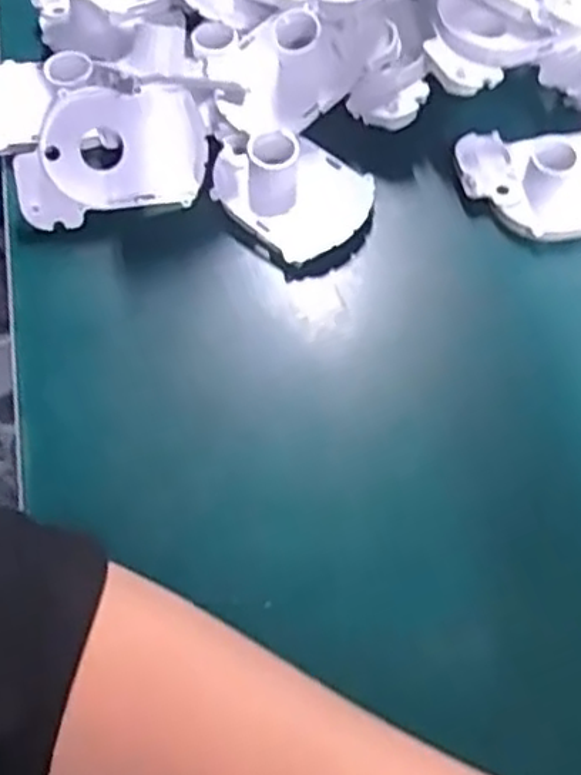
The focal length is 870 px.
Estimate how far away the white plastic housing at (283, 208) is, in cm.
47.3
